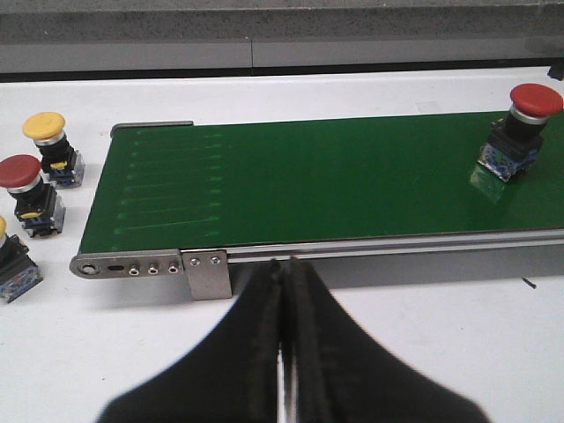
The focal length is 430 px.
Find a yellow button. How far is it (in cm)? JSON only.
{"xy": [44, 125], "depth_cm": 41.2}
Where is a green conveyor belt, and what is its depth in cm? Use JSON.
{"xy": [218, 185], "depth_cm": 36.8}
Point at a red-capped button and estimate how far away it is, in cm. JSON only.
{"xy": [538, 100], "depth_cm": 33.8}
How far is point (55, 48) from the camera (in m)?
0.56
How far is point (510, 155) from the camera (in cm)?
35.6
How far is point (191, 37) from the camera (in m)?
0.56
